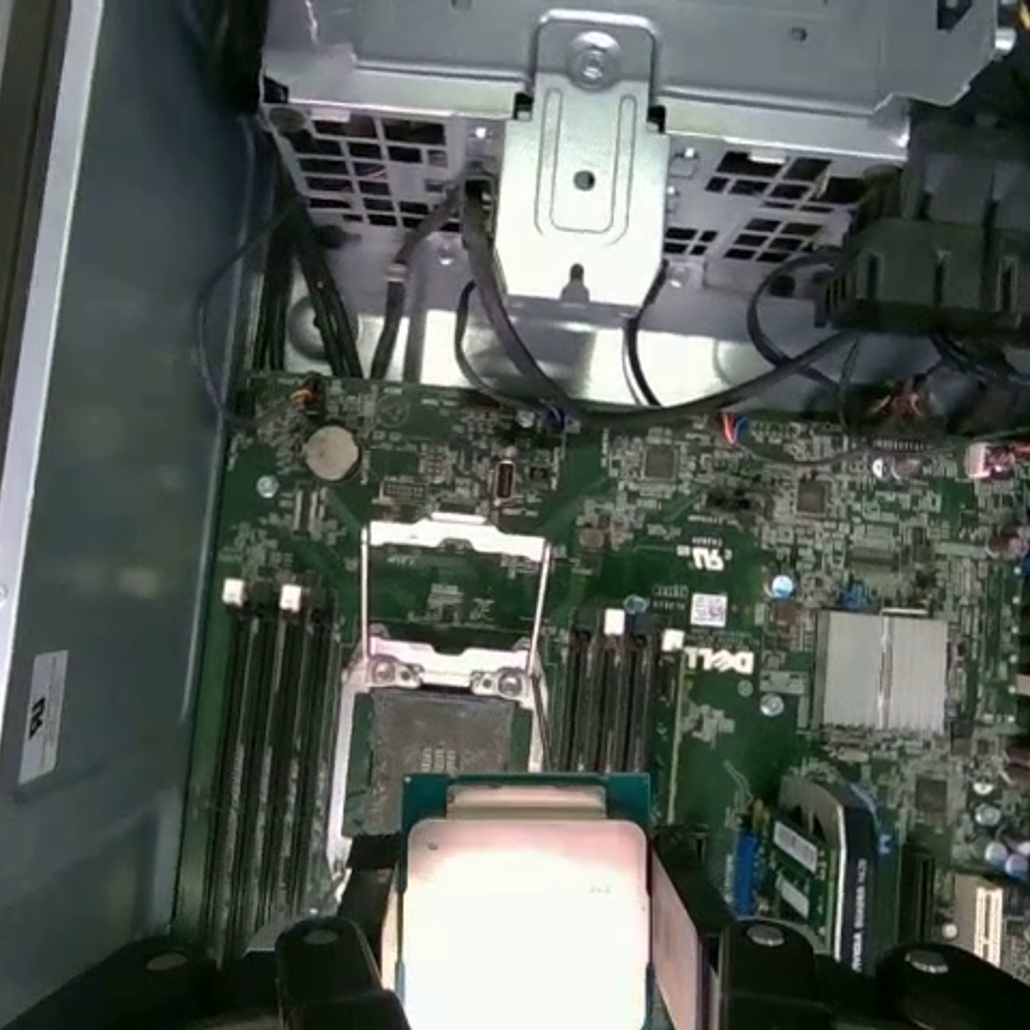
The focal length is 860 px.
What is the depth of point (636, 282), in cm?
24.3
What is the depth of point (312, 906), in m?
0.31
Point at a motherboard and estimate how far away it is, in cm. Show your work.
Location: (460, 584)
Edges: (202, 661), (1018, 703)
Size in pixels = √((1018 - 202)² + (703 - 661)²) = 817 px
Physical size ≈ 30.3 cm
Distance from the camera = focal length × physical size / size in pixels = 860 × 30.3 / 817 = 31.9 cm
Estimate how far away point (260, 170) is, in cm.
32.9
